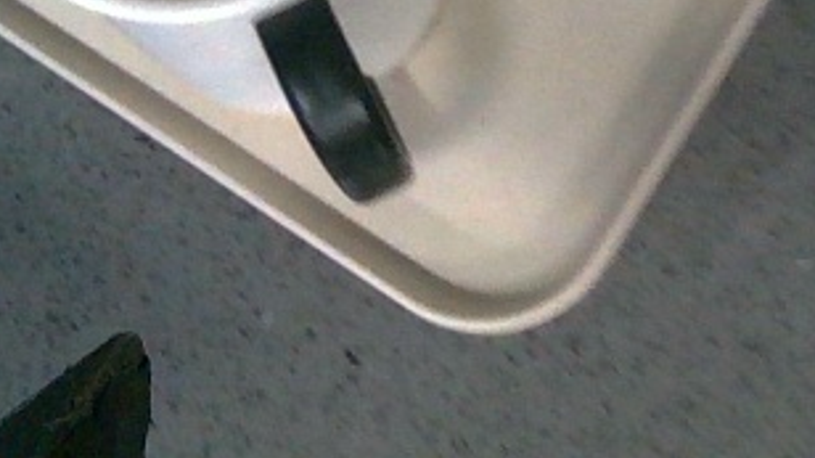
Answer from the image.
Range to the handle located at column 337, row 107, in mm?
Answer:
211 millimetres
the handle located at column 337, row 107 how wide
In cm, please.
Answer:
1.6 centimetres
